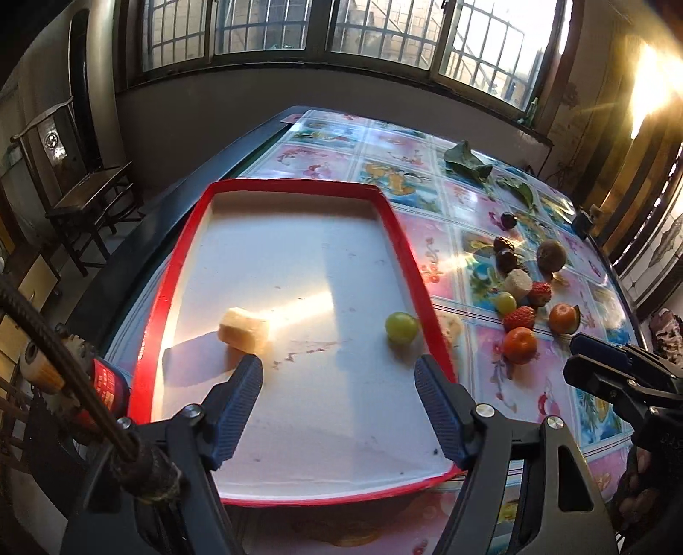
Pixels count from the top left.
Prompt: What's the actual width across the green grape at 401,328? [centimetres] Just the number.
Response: 2.4

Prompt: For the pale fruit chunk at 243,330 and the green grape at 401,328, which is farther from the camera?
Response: green grape

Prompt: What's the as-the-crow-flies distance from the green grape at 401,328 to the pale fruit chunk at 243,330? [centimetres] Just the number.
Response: 10.8

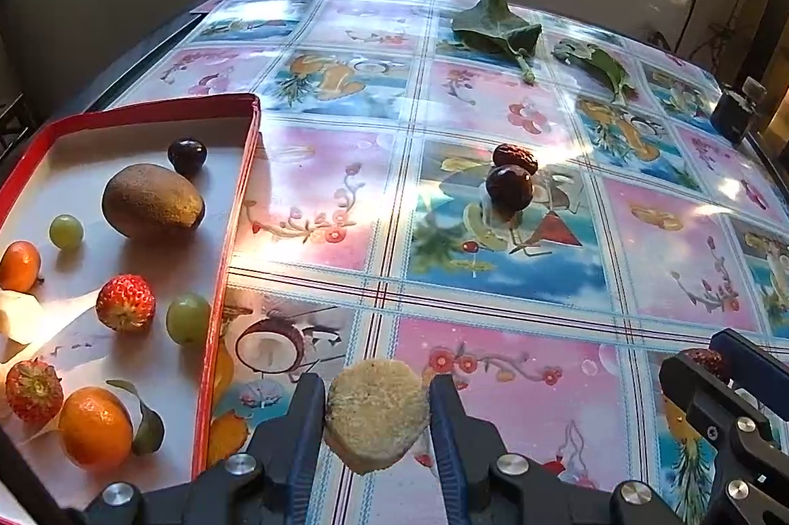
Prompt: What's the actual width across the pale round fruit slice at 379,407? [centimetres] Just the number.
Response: 3.1

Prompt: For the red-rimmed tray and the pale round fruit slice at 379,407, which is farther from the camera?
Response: red-rimmed tray

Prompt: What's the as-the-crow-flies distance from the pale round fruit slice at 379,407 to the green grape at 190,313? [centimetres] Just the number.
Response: 10.8

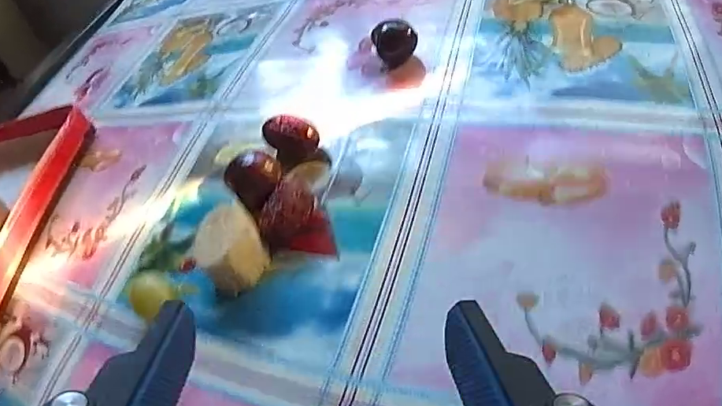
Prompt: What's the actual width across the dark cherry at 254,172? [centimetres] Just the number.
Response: 2.4

